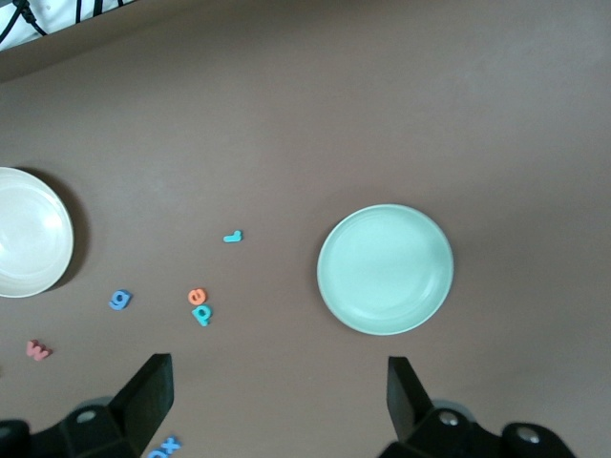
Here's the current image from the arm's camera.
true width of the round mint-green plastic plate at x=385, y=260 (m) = 0.20
